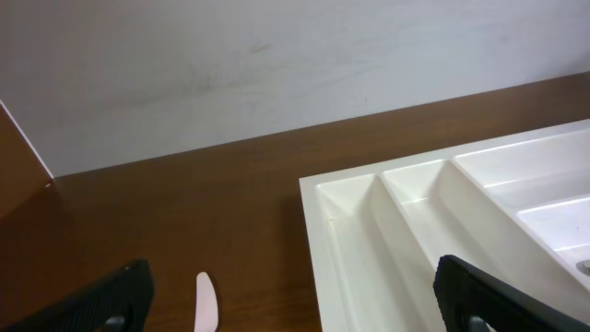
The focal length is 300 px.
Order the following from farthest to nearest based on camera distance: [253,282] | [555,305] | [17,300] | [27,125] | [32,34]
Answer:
1. [27,125]
2. [32,34]
3. [17,300]
4. [253,282]
5. [555,305]

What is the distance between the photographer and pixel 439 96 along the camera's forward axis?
59.4 cm

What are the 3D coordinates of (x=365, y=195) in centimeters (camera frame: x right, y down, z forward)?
(8.1, 3.3, 35.2)

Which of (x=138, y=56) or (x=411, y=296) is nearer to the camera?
(x=411, y=296)

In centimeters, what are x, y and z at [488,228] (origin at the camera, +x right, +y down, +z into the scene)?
(17.8, 5.7, 27.5)

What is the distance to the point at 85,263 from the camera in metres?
0.384

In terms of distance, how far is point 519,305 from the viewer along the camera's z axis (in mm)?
62

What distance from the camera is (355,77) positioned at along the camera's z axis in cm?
57.1

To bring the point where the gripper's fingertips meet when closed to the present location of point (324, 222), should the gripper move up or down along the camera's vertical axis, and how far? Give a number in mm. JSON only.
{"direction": "down", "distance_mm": 21}

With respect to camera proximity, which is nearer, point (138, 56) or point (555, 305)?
point (555, 305)

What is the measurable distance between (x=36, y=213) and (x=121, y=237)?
0.246 meters

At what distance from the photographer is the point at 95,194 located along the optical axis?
550mm

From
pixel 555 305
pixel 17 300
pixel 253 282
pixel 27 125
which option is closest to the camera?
pixel 555 305

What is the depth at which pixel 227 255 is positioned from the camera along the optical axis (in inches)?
13.65

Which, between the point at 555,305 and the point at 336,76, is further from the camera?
the point at 336,76

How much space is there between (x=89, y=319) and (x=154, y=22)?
0.568 meters

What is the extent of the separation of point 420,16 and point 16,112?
78.7cm

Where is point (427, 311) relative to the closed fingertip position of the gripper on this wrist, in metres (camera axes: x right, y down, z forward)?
(0.107, 0.083, 0.145)

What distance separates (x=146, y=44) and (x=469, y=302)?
608mm

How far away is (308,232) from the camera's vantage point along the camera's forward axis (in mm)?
281

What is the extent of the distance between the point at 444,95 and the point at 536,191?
31.1 centimetres

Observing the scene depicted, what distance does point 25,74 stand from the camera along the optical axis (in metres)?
0.550

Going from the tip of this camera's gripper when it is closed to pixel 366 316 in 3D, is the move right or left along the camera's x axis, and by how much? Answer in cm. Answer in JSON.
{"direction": "right", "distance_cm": 6.0}

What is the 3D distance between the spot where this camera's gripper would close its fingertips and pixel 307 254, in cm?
23.8

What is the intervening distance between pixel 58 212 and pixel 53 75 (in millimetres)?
256

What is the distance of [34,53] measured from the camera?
1.752 ft

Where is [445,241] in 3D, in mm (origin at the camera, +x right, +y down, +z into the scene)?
(151, 75, 301)
